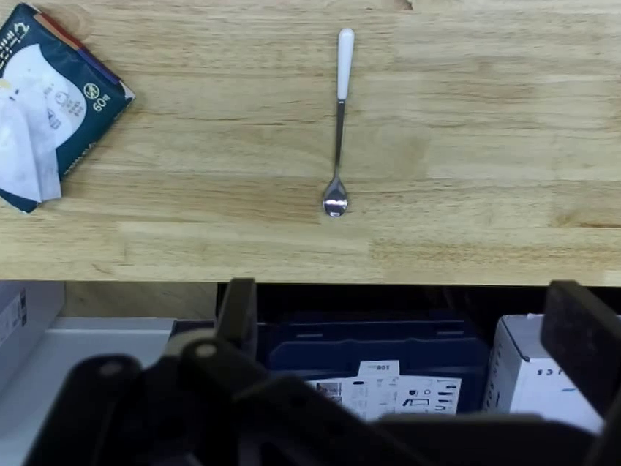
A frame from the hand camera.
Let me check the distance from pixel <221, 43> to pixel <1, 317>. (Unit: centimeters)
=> About 85.9 cm, straight-line.
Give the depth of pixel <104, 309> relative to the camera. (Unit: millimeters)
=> Maybe 1409 mm.
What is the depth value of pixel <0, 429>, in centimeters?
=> That's 108.0 cm.
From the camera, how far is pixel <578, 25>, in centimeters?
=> 47.4 cm.
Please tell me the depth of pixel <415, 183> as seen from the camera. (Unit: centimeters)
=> About 53.5 cm from the camera.
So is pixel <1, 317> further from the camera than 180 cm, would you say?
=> no
